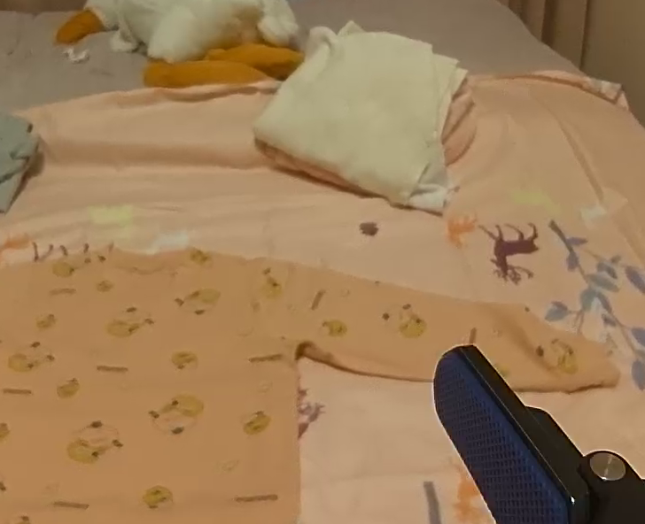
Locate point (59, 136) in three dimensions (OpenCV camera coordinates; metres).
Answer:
(-0.426, -0.201, 0.803)

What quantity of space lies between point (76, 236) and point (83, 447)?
0.340 meters

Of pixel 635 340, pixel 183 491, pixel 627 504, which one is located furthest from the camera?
pixel 635 340

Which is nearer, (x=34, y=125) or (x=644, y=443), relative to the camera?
(x=644, y=443)

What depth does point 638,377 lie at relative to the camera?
0.518m

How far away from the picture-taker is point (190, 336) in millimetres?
559

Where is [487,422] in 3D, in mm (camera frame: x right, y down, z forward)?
(33, 32, 102)

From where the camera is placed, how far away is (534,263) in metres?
0.665

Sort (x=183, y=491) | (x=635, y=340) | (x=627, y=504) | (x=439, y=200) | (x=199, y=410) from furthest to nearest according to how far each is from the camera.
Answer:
1. (x=439, y=200)
2. (x=635, y=340)
3. (x=199, y=410)
4. (x=183, y=491)
5. (x=627, y=504)

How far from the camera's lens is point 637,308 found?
59.5 centimetres

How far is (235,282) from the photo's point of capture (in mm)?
630

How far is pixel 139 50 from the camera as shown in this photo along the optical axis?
110.1cm

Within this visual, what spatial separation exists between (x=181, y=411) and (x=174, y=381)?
37 mm

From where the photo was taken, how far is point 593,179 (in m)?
0.783

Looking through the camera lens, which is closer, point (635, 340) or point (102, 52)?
point (635, 340)

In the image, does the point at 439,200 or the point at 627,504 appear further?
the point at 439,200

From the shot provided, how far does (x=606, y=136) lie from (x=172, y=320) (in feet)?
2.510

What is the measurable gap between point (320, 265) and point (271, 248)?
0.069m

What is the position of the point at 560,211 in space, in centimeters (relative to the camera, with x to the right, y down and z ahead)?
(34.9, -6.2, 74.3)

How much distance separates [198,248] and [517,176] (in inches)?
18.97

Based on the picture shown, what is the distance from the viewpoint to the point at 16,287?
0.599 metres

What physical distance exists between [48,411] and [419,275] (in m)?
0.433

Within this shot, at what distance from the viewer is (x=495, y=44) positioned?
1.137 m
